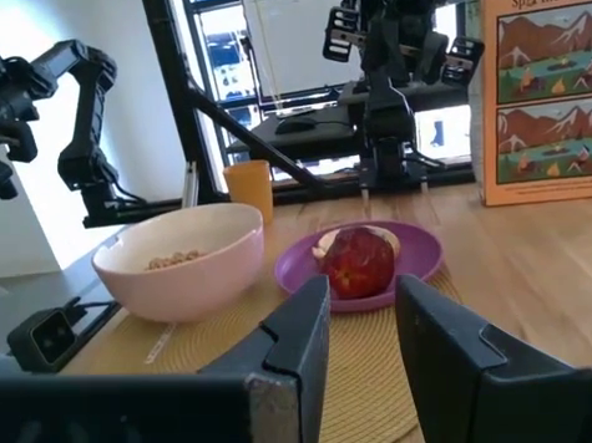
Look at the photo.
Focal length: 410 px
How far into the scene is the plate located at 420,250, counting from the camera? 463 millimeters
is the point at 424,305 closer than 100 millimeters to the camera yes
What is the depth value of the point at 333,386? 321 millimeters
Could you estimate how far the point at 396,248 is from the camera? 470 millimeters
What is the direct line distance between the point at 396,248 and the plate located at 420,250? 28 millimeters
